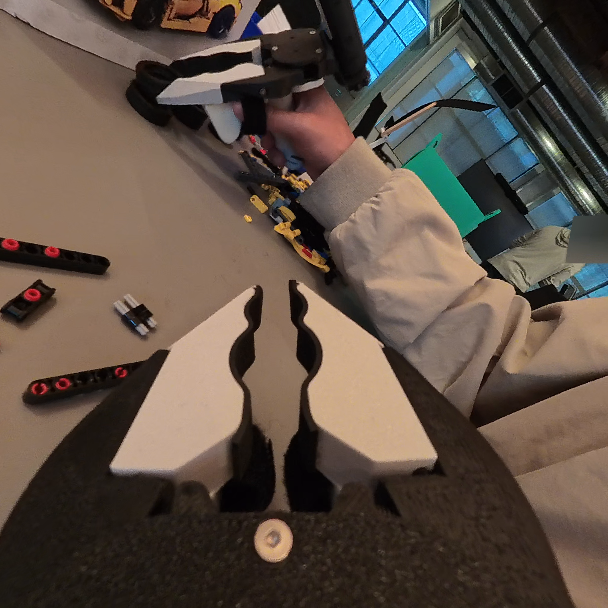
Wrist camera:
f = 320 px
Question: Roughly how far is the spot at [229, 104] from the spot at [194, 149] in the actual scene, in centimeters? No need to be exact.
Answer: 7

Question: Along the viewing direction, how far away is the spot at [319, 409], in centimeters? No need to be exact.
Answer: 8

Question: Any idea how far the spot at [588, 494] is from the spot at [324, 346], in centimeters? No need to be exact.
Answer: 27

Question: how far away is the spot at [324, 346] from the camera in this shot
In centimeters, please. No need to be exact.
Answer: 10

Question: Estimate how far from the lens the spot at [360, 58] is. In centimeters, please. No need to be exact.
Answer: 30

